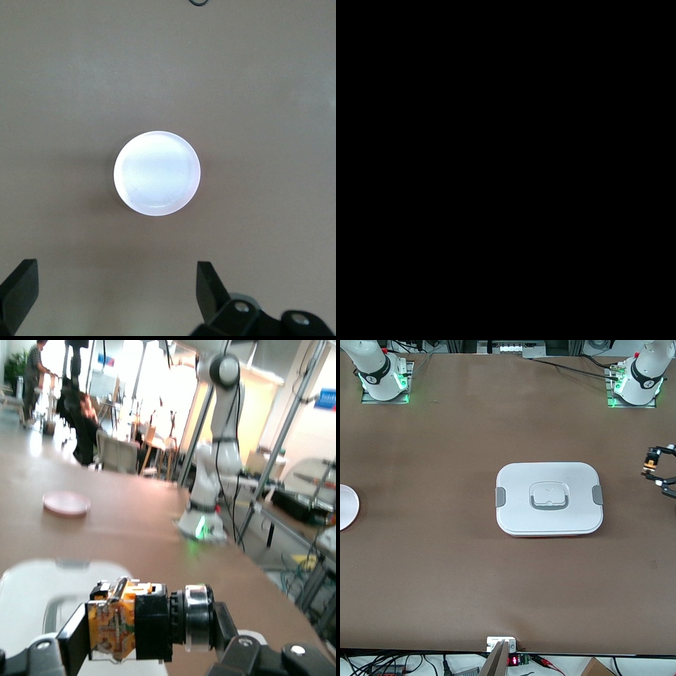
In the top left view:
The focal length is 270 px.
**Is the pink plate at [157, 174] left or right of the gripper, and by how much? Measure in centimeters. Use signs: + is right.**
5.8

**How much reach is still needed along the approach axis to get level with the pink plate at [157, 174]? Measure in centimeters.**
43.3

